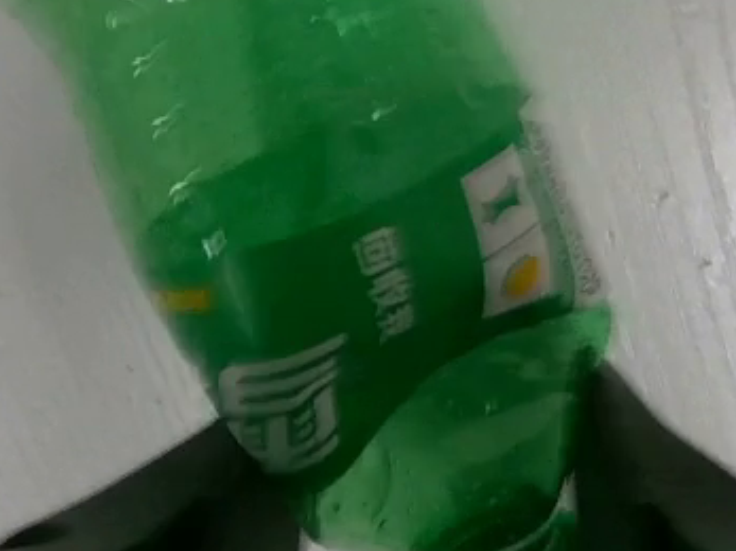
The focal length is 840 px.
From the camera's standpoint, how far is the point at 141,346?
0.544 ft

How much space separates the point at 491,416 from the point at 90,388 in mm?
93

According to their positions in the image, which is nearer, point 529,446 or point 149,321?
point 529,446

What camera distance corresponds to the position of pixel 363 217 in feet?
0.330

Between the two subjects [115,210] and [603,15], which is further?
[115,210]

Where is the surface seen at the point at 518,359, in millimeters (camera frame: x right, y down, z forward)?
(20, 11, 108)

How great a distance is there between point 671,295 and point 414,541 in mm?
66

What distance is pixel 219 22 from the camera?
0.116 meters

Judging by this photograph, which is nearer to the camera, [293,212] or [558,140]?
[293,212]

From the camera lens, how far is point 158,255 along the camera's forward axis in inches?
4.16

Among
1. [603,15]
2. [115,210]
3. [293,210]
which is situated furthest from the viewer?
[115,210]

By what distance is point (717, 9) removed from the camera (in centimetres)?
13.1

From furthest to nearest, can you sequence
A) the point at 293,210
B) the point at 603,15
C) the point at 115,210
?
the point at 115,210 → the point at 603,15 → the point at 293,210

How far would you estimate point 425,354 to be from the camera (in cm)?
10.4

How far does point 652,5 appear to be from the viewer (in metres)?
0.133

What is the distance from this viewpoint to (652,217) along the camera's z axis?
0.464 ft

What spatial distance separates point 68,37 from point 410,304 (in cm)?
8.3

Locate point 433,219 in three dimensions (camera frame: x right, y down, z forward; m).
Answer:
(0.008, -0.007, 0.102)

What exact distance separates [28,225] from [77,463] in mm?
48

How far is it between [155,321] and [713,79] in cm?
11.0

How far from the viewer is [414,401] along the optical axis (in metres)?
0.106

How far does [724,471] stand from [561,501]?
1.41 inches

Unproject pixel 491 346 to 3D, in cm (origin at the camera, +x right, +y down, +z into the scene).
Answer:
(1.6, 0.9, 10.7)
